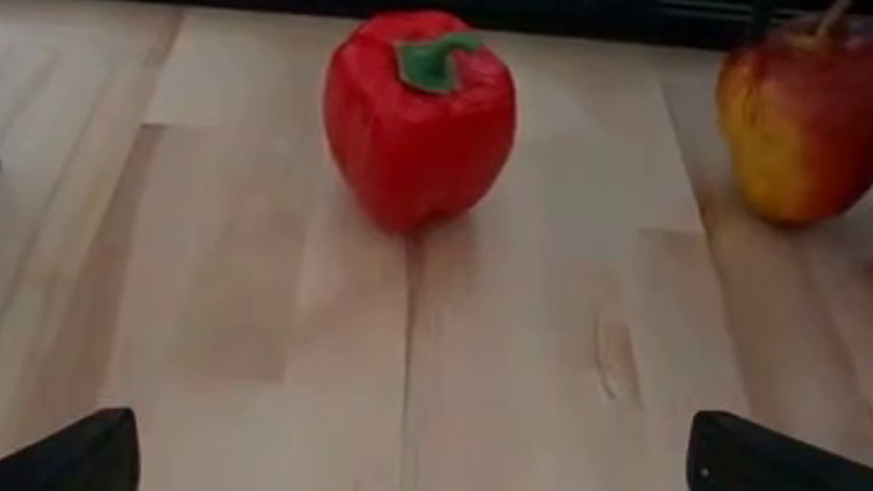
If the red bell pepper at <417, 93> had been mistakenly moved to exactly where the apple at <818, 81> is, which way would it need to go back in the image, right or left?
Left

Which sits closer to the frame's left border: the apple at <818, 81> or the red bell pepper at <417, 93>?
The red bell pepper

